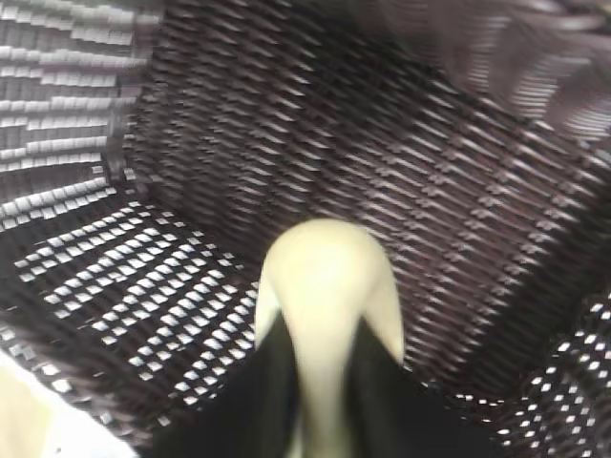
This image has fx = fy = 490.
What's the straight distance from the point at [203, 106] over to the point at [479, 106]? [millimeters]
130 mm
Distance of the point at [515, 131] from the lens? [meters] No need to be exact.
0.21 m
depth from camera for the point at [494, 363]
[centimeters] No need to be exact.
23 cm
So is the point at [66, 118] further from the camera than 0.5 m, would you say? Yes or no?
No
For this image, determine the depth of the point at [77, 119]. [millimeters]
240 mm
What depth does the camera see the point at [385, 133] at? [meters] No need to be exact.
0.22 m
